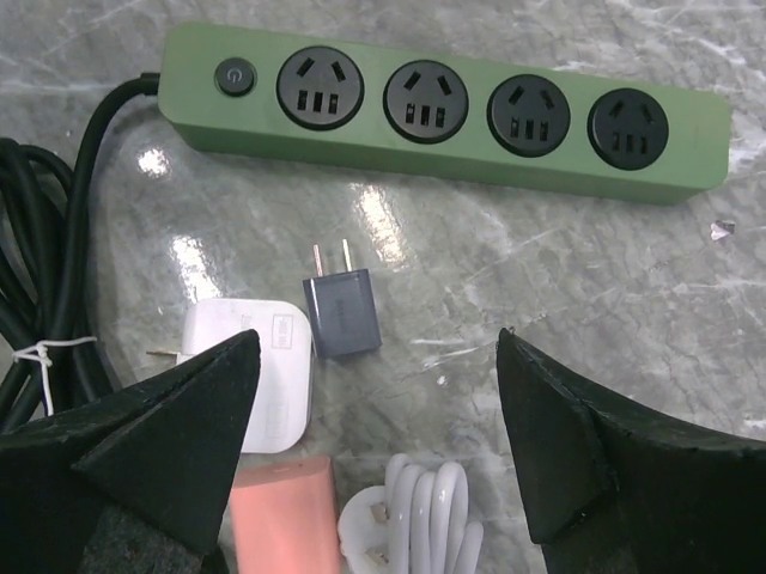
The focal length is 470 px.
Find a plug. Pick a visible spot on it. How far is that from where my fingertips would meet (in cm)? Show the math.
Where the fingertips would meet: pixel (375, 342), depth ≈ 14.9 cm
Plug: pixel (339, 298), depth ≈ 19.2 cm
Ahead = object depth − fingertip depth = 19.2 − 14.9 = 4.3 cm
Right of the fingertips ≈ -1.6 cm
Down from the fingertips ≈ -1.3 cm
Total distance = √(ahead² + right² + down²) = √(4.3² + (-1.6)² + (-1.3)²) = 4.8 cm
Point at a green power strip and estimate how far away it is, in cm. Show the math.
Position in the image: (232, 83)
Edges: (161, 81), (727, 152)
Size in pixels = √((727 − 161)² + (152 − 81)²) = 570 px
Real size ≈ 24.6 cm
Depth = focal length × real size / size in pixels = 470 × 24.6 / 570 = 20.3 cm
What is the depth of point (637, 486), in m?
0.061
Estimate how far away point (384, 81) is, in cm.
19.9
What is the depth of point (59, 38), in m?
0.220
